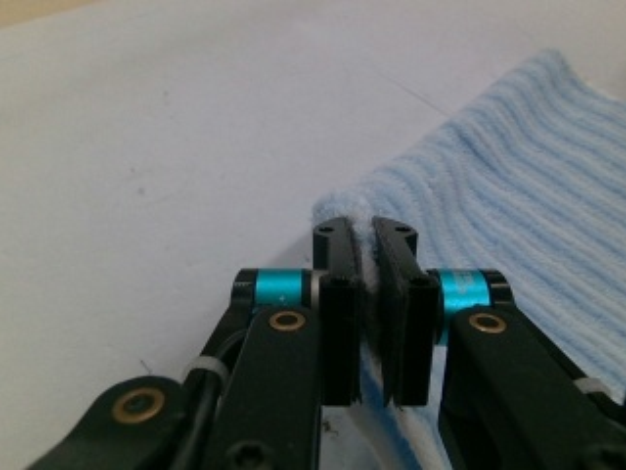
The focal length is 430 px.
the towel at (589,255) range from camera - 17.5 centimeters
farther object (point (128,181) | point (394,306)) - point (128,181)
distance camera to point (358,437) - 10.7 centimeters
nearest pick (point (198,284), point (505,36)) - point (198,284)
proximity winner point (214,161) vs point (452,302) - point (452,302)
the towel at (589,255)–point (198,284) distance - 15.9 centimeters
point (452,302) / point (505,36) distance - 28.7 centimeters
d(point (394,306), point (358,437)) - 4.4 centimeters
